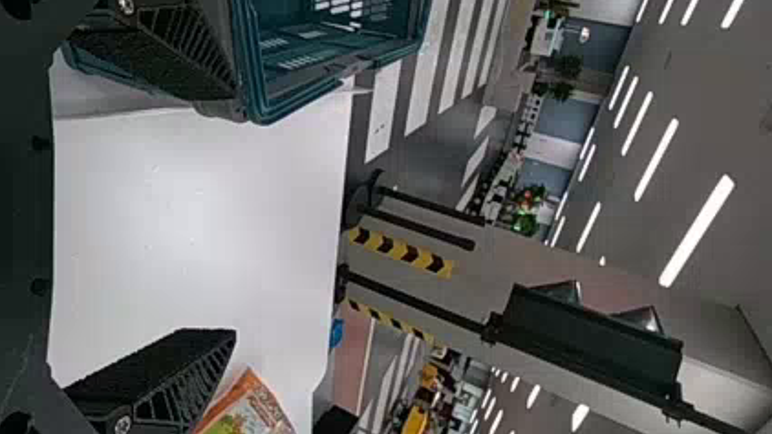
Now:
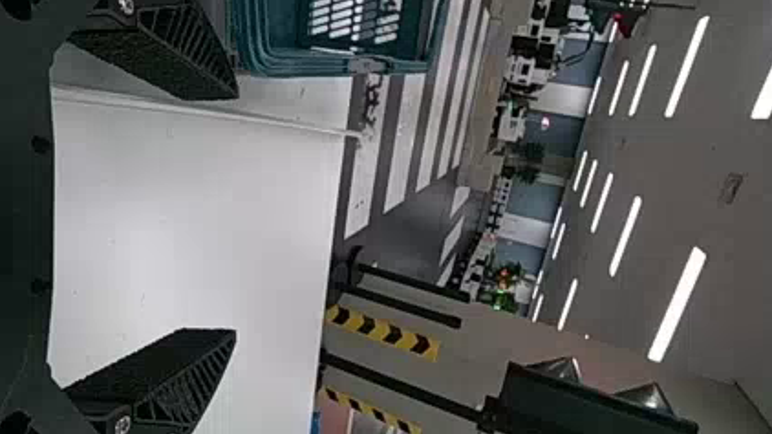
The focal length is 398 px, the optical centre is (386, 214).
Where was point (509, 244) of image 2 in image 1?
[535, 165]
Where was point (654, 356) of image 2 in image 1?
[664, 281]
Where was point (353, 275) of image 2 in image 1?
[374, 198]
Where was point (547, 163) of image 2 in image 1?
[584, 79]
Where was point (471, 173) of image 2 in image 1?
[498, 91]
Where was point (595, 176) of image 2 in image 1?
[633, 95]
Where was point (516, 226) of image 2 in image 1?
[544, 146]
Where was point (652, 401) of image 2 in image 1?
[647, 322]
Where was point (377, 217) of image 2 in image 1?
[398, 140]
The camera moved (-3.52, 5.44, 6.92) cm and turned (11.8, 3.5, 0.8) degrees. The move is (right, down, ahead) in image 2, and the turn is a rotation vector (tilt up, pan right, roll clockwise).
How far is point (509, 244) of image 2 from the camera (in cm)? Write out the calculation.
Match in image 1: (535, 165)
Lens distortion: small
Without the rotation = (535, 165) rotated by (-11.8, -3.5, -0.8) degrees = (507, 246)
Parallax in x = 507 - 509 = -2 px, too small to triangulate
Depth by eye: about 1522.2 cm
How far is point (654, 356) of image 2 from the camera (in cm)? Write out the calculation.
Match in image 1: (664, 281)
Lens distortion: small
Without the rotation = (664, 281) rotated by (-11.8, -3.5, -0.8) degrees = (645, 361)
Parallax in x = 645 - 654 = -9 px, too small to triangulate
Depth by eye: about 385.0 cm
